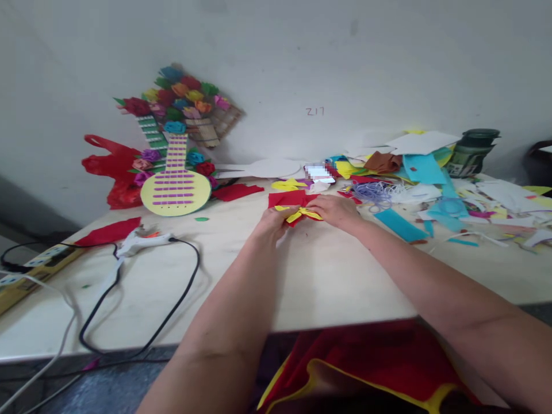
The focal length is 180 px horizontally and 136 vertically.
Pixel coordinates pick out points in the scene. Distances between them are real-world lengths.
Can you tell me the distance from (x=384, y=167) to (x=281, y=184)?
332 millimetres

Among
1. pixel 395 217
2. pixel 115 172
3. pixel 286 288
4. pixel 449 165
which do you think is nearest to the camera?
pixel 286 288

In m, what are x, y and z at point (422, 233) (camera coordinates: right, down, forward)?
(0.292, 0.072, 0.321)

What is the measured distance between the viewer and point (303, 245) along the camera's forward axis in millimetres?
361

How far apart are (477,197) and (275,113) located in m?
0.687

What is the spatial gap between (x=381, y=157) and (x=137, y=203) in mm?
820

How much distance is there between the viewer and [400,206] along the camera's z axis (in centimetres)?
40.7

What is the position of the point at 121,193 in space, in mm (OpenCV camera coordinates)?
(-507, -59, 688)

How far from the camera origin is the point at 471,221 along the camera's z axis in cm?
31.7

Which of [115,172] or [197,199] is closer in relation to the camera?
[197,199]

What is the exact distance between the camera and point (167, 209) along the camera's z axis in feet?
1.889

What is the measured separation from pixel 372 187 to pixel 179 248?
50.4 centimetres

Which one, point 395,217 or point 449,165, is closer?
point 395,217

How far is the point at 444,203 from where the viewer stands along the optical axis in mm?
352

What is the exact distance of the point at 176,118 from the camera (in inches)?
25.62

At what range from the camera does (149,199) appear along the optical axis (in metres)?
0.581

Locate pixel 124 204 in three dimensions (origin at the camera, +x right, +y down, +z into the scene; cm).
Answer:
(-49.0, -1.1, 67.8)

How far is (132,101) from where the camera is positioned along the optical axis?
0.578 m

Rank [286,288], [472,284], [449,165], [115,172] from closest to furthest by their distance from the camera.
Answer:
[472,284] < [286,288] < [449,165] < [115,172]

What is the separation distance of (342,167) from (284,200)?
267 mm

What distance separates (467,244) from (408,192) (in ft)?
0.657

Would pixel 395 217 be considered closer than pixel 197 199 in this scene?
Yes

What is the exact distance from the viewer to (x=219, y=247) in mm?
414
